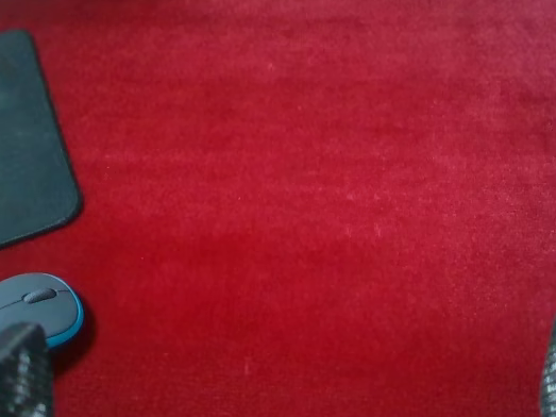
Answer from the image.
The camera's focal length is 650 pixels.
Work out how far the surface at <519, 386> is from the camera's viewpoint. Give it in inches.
14.7 in

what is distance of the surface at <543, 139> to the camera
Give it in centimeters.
49.7 cm

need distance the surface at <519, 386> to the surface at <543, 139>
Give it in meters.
0.207 m

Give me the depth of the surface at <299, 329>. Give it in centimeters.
40.3 cm

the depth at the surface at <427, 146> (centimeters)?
49.8 cm

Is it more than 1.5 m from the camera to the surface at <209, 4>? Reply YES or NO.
NO

